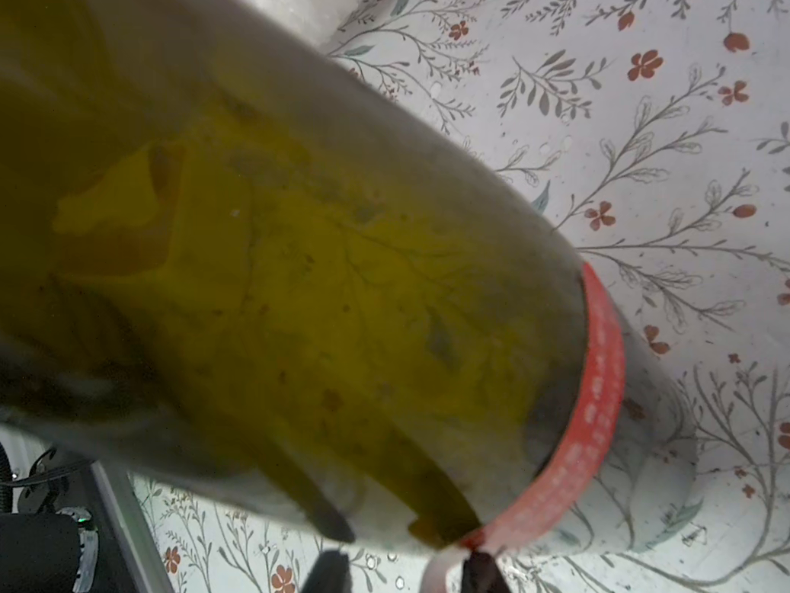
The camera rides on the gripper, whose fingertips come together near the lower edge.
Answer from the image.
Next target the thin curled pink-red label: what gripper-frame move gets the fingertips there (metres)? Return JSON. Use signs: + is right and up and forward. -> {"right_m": 0.030, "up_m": 0.015, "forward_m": 0.010}
